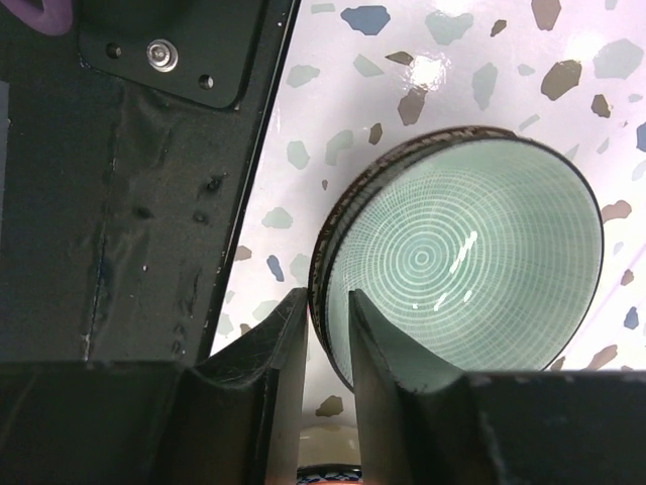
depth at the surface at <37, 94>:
18 cm
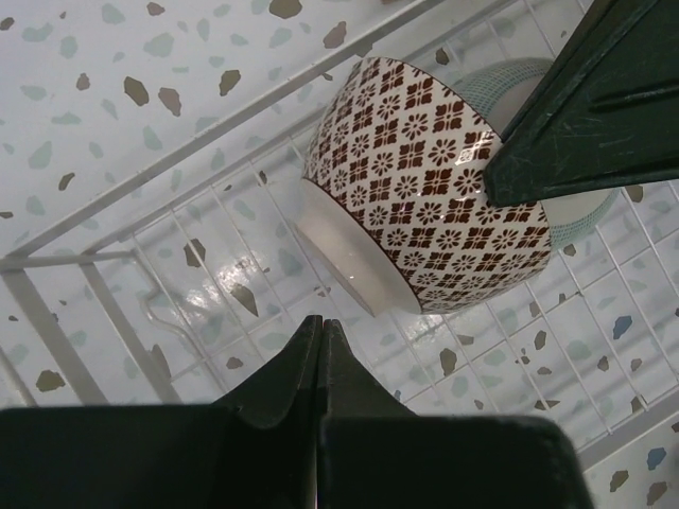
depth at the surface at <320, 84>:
27 cm
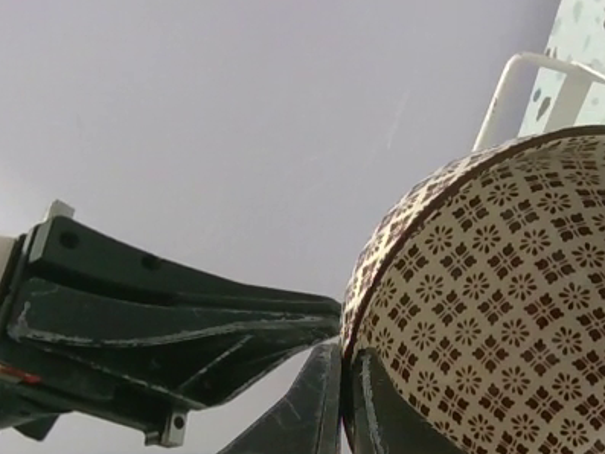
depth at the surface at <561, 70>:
27 cm
